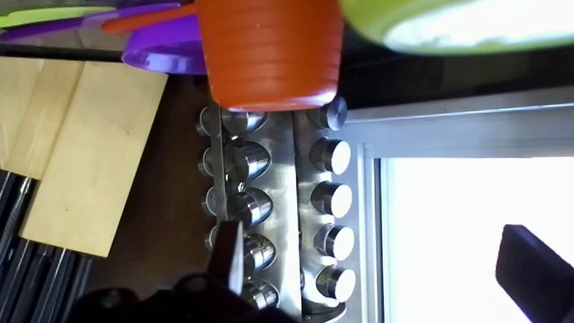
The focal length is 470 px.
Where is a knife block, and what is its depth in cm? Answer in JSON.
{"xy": [69, 108], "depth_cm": 50.7}
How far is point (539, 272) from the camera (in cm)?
13.3
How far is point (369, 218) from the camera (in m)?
0.77
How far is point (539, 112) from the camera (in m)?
0.50
